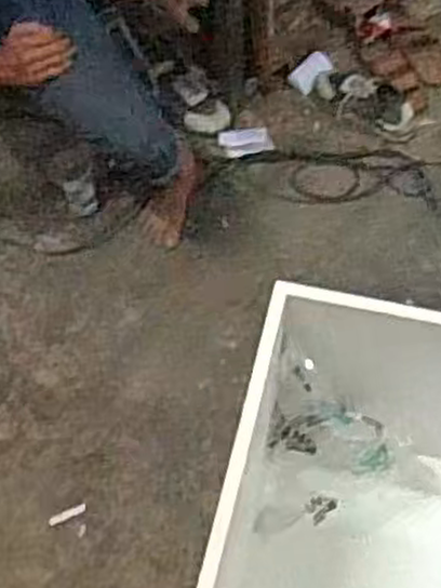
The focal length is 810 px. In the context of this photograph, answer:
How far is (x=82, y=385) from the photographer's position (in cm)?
152.6

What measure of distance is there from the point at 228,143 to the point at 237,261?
0.879ft

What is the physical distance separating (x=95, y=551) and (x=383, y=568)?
0.478m

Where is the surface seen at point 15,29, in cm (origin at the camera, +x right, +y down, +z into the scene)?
(-33.8, -43.6, 130.6)

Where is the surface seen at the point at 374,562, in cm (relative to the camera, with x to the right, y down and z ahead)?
(25.7, 44.2, 139.0)

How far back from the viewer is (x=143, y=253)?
5.391 ft

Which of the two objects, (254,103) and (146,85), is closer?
(146,85)

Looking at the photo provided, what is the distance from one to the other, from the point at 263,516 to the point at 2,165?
909 millimetres

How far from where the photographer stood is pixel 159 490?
1.437 metres

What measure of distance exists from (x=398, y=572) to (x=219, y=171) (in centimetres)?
85.2

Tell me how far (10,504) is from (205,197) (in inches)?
27.73

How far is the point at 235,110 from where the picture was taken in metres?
1.803

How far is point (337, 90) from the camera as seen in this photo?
183.4cm

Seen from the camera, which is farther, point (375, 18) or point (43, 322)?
point (375, 18)

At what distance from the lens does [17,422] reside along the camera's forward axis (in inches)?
59.37

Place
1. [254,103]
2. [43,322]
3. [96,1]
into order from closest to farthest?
1. [96,1]
2. [43,322]
3. [254,103]

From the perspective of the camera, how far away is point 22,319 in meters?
1.598

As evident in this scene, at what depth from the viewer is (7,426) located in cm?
150.6

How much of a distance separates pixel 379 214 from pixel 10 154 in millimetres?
803

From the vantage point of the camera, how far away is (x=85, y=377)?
1.530 metres

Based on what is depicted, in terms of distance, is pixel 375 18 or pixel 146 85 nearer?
pixel 146 85

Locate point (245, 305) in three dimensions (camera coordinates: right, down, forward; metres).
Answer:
(0.051, 0.020, 1.628)

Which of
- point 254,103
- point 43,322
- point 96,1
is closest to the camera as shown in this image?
point 96,1
